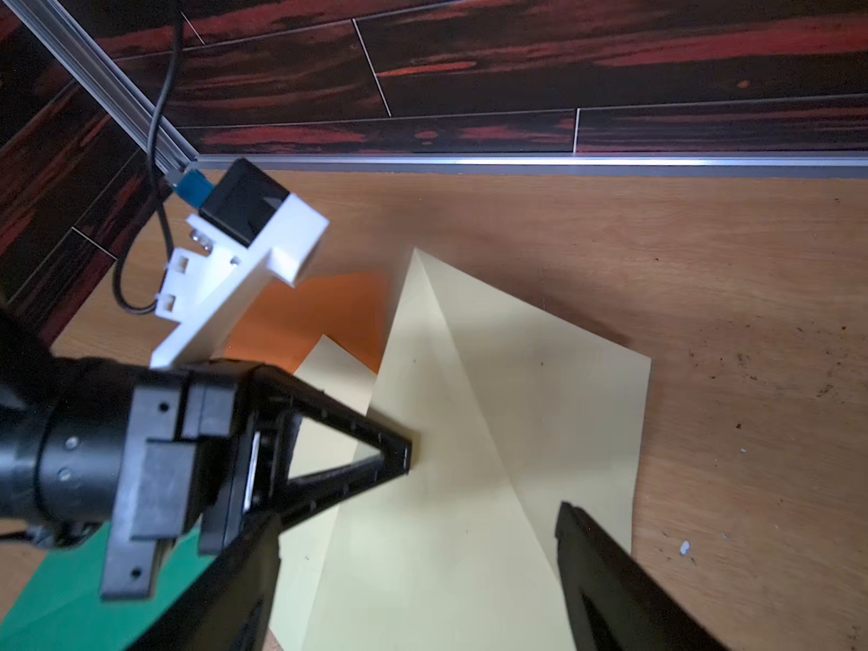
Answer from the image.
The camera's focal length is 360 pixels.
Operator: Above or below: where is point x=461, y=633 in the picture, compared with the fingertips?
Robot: Below
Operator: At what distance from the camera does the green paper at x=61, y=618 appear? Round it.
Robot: 32 cm
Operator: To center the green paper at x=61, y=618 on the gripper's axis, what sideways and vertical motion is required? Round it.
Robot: 31 cm left / 27 cm down
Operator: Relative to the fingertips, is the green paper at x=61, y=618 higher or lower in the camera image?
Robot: Lower
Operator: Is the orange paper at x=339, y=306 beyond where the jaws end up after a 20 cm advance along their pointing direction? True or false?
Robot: True
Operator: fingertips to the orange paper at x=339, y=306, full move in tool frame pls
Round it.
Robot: 8 cm left / 8 cm down / 30 cm forward
